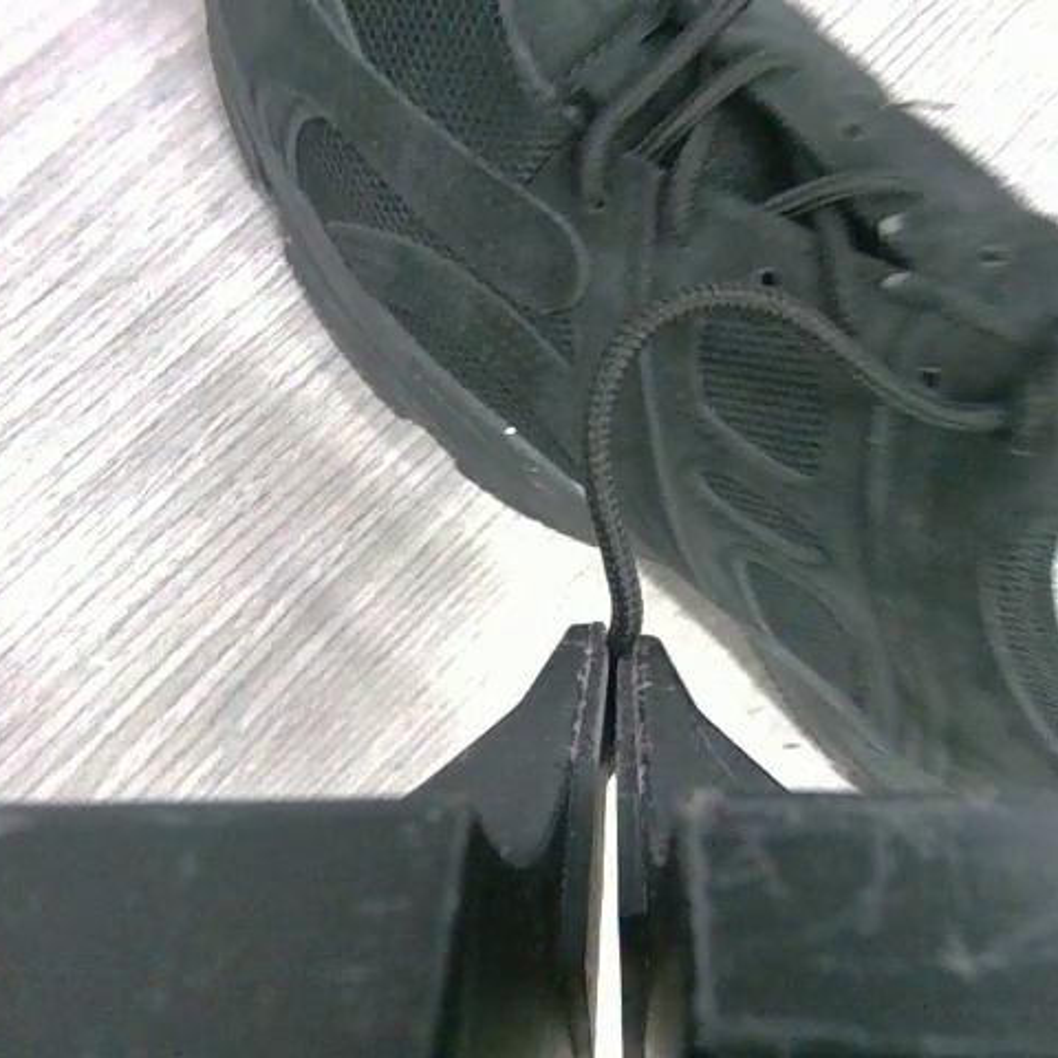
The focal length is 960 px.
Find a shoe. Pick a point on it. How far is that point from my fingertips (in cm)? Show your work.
Where the fingertips would meet: at (603, 649), depth: about 14.9 cm
Shoe: at (724, 318), depth: about 15.4 cm
Forward = object depth - fingertip depth = 15.4 - 14.9 = 0.5 cm
Right of the fingertips: about 1.9 cm
Down from the fingertips: about -5.3 cm
Distance = sqrt(forward^2 + right^2 + down^2) = sqrt(0.5^2 + 1.9^2 + (-5.3)^2) = 5.7 cm
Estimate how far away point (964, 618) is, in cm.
15.1
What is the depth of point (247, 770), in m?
0.207
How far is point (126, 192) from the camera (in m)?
0.197
